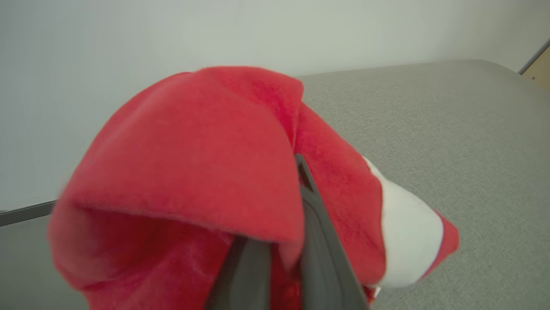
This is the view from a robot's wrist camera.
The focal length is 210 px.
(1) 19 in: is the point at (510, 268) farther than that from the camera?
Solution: no
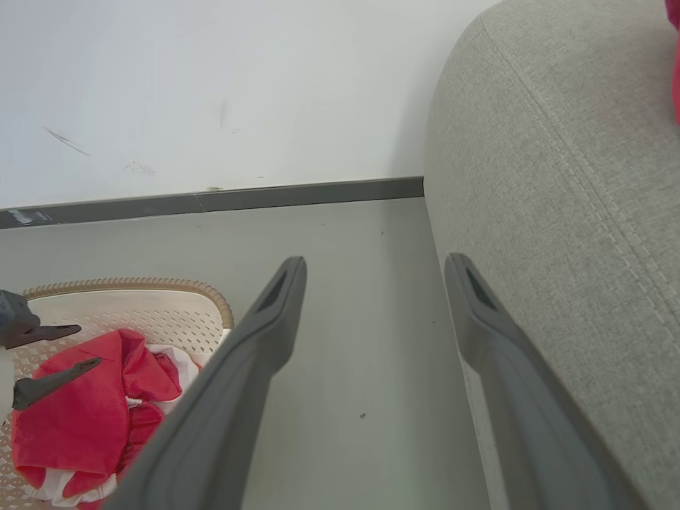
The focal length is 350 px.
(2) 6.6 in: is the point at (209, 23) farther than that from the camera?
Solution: yes
